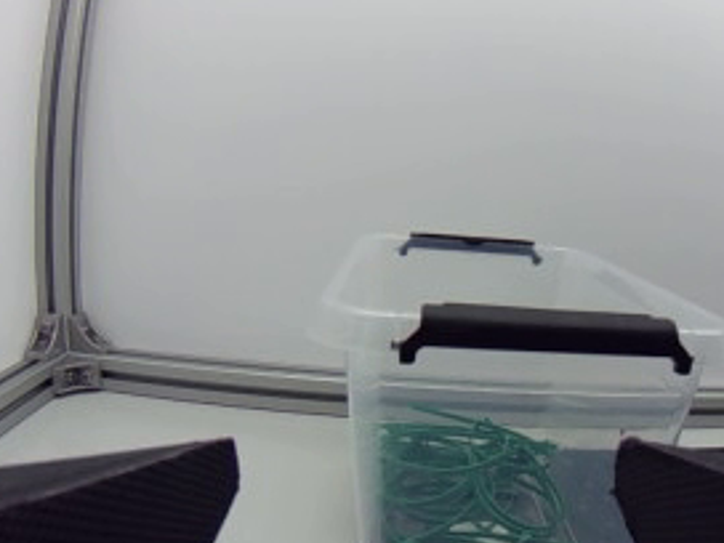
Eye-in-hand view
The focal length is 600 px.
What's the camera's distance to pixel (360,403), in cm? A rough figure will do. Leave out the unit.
25
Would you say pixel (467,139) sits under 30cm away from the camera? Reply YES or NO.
NO.
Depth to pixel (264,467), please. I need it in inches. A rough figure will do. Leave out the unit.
19
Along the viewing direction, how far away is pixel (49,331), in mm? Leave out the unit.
600
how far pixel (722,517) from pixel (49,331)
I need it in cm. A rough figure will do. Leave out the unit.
67
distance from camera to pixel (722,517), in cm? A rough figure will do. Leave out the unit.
6
